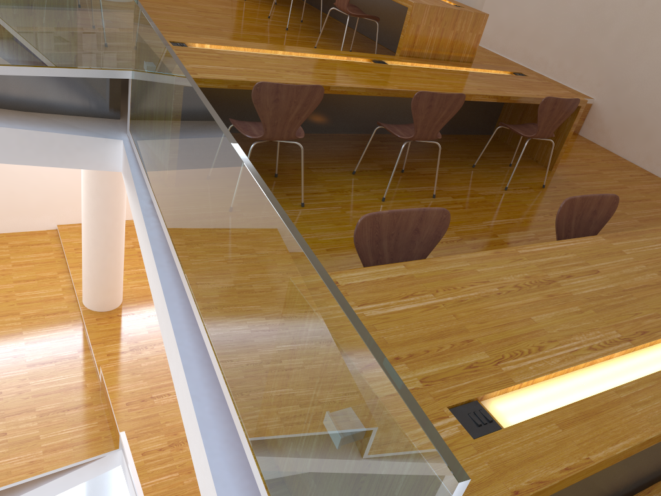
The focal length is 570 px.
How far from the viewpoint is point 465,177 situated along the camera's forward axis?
13.6ft

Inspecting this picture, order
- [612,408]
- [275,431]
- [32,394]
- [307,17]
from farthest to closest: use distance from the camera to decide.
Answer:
[307,17] > [32,394] > [275,431] > [612,408]

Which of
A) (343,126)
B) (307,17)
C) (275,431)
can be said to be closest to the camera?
(275,431)

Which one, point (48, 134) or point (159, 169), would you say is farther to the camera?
point (48, 134)

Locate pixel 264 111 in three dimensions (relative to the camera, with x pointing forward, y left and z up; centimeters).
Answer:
(279, 32, 66)

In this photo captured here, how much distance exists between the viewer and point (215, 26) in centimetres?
478

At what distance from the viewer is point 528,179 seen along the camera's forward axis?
4.40m

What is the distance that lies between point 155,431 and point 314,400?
4.21 meters

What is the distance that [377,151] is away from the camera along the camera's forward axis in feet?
13.8

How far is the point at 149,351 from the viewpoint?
6.06m

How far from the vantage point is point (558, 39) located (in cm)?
597

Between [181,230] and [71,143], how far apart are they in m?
1.40

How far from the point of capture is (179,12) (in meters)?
4.91

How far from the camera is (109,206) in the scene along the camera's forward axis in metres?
5.74

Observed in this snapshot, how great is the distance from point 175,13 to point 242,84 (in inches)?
93.1

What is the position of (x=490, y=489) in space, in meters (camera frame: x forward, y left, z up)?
(1.10, -0.31, -0.46)

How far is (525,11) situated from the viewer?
6289mm

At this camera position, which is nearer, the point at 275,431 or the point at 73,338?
the point at 275,431

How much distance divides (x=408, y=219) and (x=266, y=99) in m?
1.20

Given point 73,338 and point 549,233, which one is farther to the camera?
point 73,338

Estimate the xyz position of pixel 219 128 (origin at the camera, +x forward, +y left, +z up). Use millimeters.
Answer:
(1901, 368, 398)

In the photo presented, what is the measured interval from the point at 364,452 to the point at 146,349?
211 inches

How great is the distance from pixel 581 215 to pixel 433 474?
69.0 inches
